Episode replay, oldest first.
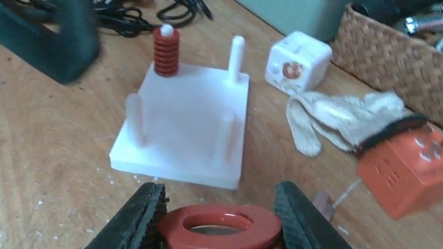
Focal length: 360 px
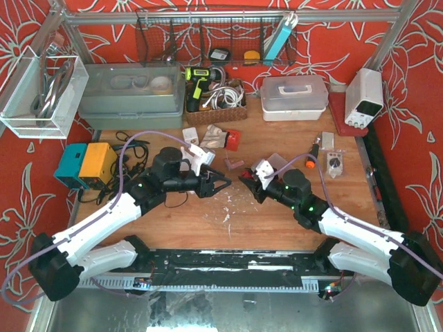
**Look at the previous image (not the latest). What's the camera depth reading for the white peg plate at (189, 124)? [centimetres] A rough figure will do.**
~36 cm

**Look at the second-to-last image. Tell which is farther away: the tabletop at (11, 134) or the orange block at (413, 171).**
The tabletop

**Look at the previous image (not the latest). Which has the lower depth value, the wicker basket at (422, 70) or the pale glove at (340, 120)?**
The pale glove

